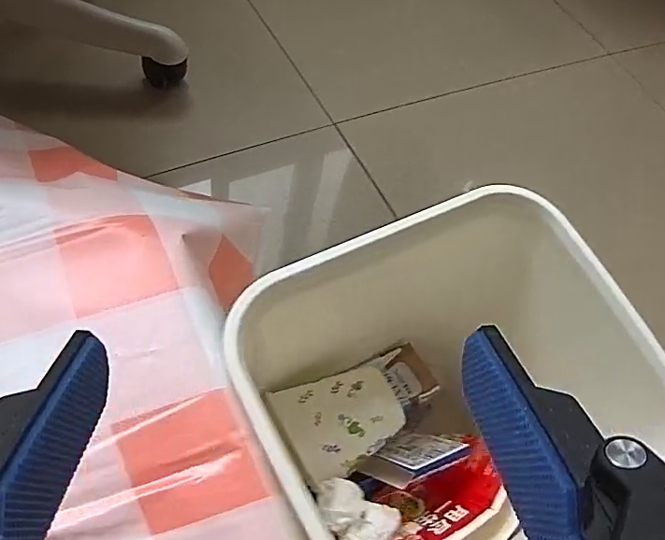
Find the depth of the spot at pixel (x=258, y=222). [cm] It's 41.4 cm away.
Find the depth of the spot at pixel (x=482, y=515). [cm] It's 38.0 cm away.
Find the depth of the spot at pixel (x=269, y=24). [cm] It's 80.5 cm away.
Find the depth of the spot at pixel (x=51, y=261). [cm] It's 27.8 cm away.
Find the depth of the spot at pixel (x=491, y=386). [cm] It's 10.5 cm away.
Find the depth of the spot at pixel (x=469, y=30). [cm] It's 88.2 cm away.
